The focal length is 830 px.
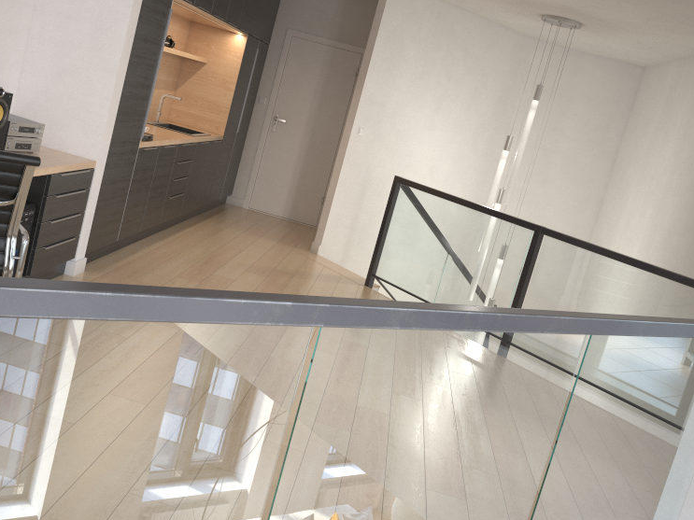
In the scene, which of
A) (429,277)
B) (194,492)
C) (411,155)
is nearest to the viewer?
(194,492)

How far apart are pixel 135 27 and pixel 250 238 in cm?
320

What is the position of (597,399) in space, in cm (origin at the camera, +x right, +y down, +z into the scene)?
(75, 41, 251)

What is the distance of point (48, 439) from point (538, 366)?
134 cm

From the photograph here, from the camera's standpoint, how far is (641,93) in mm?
8944

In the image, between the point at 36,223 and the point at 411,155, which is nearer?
the point at 36,223

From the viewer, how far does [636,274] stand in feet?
17.9

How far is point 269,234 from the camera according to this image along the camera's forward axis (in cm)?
845

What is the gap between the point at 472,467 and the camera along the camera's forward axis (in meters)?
2.20

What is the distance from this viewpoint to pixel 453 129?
28.7 feet

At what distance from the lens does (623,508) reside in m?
2.85

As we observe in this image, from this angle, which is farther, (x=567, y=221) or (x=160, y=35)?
(x=567, y=221)

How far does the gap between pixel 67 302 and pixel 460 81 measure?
7718mm

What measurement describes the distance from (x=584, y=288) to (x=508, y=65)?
13.1 ft

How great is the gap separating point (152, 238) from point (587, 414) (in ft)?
16.3

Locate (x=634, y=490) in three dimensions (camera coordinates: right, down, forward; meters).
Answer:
(0.97, 0.78, 2.86)

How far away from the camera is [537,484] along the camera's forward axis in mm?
2446

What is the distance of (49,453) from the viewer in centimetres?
139

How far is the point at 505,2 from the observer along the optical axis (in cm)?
725

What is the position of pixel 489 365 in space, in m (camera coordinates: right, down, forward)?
(0.36, 0.27, 2.11)

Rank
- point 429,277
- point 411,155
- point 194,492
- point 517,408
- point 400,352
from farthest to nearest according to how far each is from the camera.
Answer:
point 411,155 → point 429,277 → point 517,408 → point 400,352 → point 194,492

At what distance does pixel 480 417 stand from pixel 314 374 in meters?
0.62

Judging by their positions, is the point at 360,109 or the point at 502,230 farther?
the point at 360,109
